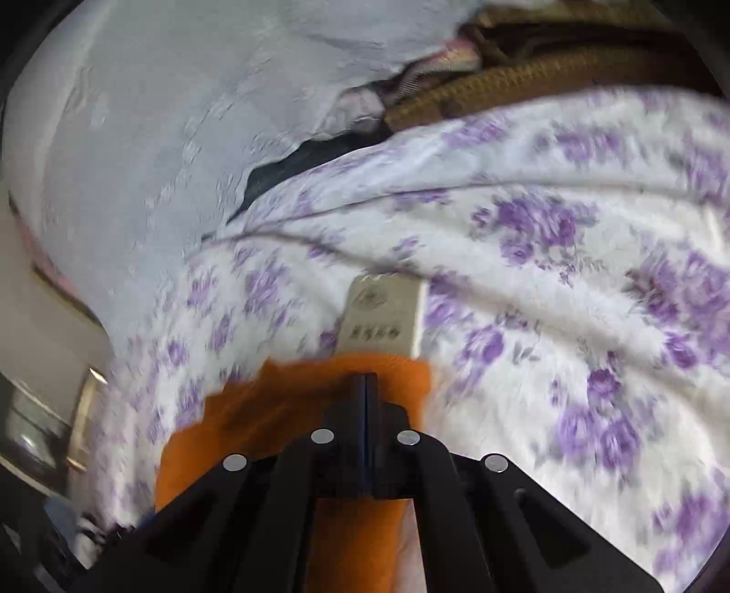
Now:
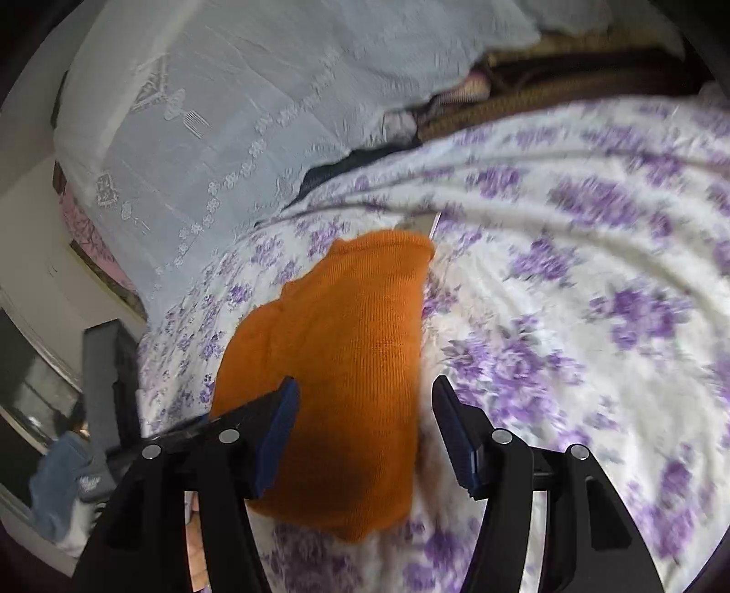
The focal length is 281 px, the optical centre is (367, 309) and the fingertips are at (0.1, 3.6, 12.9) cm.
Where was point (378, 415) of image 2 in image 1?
out of view
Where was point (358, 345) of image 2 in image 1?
out of view
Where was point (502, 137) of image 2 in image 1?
[532, 139]
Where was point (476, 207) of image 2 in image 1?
[493, 289]
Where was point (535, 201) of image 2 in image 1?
[601, 287]
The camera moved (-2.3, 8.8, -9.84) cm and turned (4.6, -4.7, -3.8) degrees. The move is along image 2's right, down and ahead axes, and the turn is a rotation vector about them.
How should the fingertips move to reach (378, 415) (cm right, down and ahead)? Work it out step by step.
Same point in image 1: out of view, so can't triangulate
Depth by eye ~ 12.1 cm
Right of the camera ~ 0.5 cm
Down from the camera ~ 4.8 cm
Offset = (right, down, depth) - fingertips = (0.5, 4.8, 12.1) - (0.1, 3.6, 12.9) = (0.4, 1.2, -0.8) cm
Would the fingertips close on that exact spot? yes
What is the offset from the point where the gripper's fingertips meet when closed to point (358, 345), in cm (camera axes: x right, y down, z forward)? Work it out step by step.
Same point in image 1: out of view, so can't triangulate
Depth by eye ~ 14.3 cm
Right of the camera = (x - centre x) * depth / focal length = (358 - 367) * 14.3 / 281 = -0.5 cm
Down from the camera = (y - centre y) * depth / focal length = (345 - 309) * 14.3 / 281 = 1.8 cm
Offset = (right, down, depth) - fingertips = (-0.5, 1.8, 14.3) - (0.1, 3.6, 12.9) = (-0.6, -1.8, 1.4) cm
Would the fingertips close on that exact spot? no
